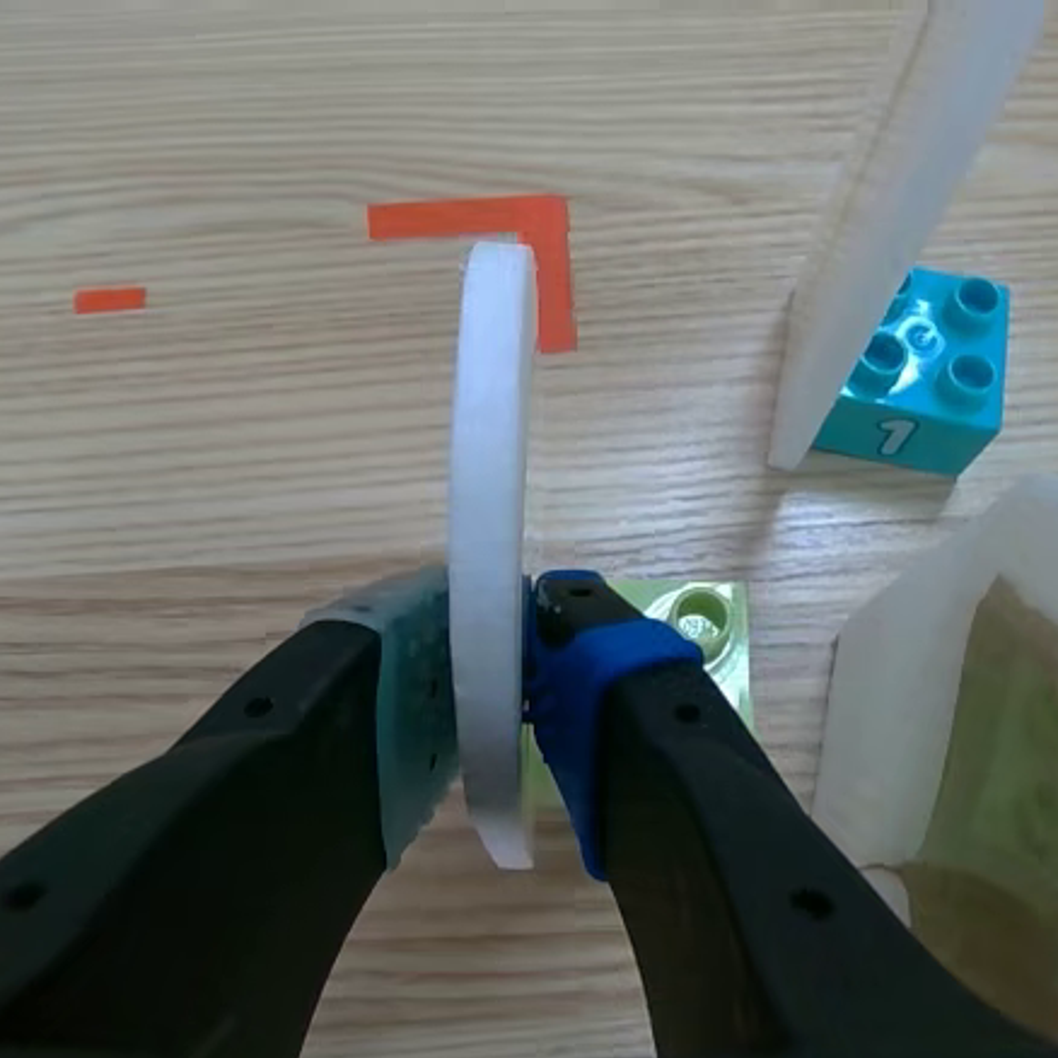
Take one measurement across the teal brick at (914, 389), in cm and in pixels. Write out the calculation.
True span: about 3.6 cm
Edge pixels: (900, 464), (937, 275)
Span in pixels = sqrt((937 - 900)^2 + (464 - 275)^2) = 193 px
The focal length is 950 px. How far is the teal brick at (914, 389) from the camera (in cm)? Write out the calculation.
Depth = focal length * true span / span in pixels = 950 * 3.6 / 193 = 17.7 cm
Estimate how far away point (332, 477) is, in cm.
18.3
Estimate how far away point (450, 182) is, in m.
0.21
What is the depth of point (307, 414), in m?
0.19
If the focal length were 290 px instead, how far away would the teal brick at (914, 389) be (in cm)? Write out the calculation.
Depth = focal length * true span / span in pixels = 290 * 3.6 / 193 = 5.4 cm
